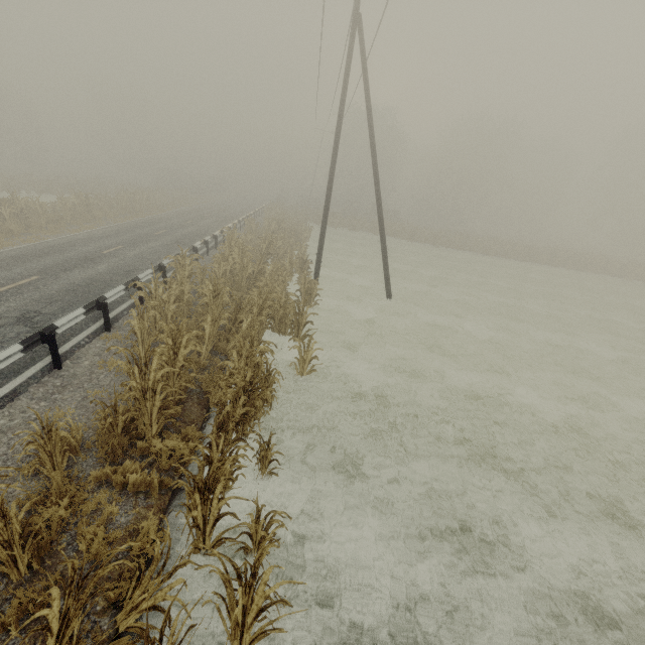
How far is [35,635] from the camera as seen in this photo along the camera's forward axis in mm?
3316

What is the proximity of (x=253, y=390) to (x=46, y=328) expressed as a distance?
16.6 feet

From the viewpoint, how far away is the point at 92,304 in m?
8.56

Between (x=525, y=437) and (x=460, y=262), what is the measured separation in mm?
26398

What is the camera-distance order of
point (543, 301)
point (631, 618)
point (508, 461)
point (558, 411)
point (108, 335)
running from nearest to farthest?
point (631, 618) < point (508, 461) < point (108, 335) < point (558, 411) < point (543, 301)

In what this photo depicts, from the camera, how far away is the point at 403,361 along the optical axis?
11.1 metres

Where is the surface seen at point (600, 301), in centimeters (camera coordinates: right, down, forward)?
(1971, -147, 2289)

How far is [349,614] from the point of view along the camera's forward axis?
4273mm

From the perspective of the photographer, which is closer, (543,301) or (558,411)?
(558,411)

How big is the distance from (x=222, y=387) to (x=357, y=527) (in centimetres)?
336

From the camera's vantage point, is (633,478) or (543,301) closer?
(633,478)

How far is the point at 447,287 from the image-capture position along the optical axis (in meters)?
21.7

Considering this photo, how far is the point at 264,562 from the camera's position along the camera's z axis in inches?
184

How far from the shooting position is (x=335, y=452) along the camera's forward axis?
6.85 m

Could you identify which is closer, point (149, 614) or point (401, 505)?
point (149, 614)

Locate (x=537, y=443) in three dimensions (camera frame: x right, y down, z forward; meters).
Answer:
(5.41, 3.05, 8.11)

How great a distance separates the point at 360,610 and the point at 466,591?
1664mm

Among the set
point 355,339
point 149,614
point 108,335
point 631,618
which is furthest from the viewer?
point 355,339

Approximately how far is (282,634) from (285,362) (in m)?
6.51

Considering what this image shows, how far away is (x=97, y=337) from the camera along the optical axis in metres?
8.67

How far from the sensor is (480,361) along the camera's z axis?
39.3ft
